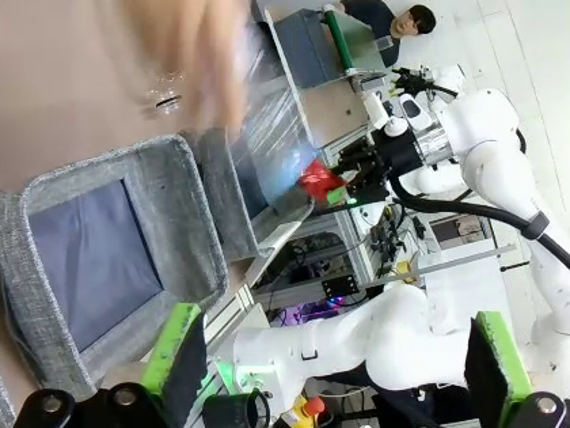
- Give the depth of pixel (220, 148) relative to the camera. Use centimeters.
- 71.6cm
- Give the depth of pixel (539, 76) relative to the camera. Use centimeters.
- 279.6cm
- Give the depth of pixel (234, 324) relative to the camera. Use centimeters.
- 102.8cm
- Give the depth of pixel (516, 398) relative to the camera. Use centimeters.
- 9.6cm
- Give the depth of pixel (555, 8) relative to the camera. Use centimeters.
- 261.8cm
